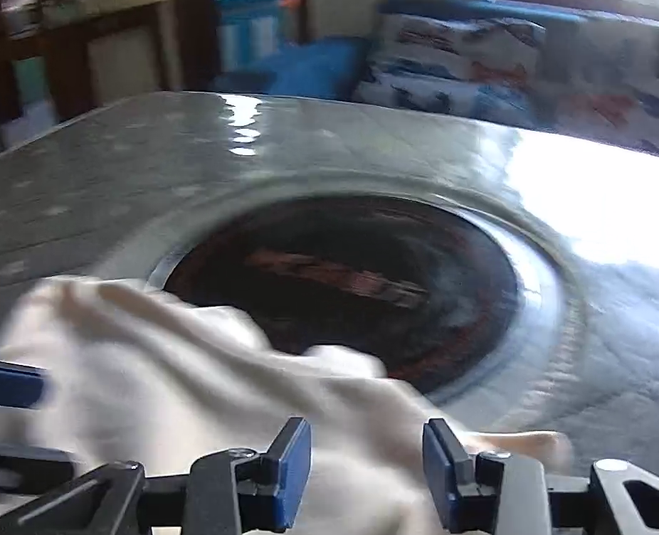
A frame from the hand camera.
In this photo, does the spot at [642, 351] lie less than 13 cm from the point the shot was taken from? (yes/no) No.
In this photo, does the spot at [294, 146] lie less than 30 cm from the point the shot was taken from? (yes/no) No.
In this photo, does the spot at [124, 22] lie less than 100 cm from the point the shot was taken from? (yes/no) No.
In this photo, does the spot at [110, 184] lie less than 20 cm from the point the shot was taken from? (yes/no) No.
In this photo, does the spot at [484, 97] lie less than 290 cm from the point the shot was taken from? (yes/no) Yes.
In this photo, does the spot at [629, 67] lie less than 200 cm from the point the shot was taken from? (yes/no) Yes.
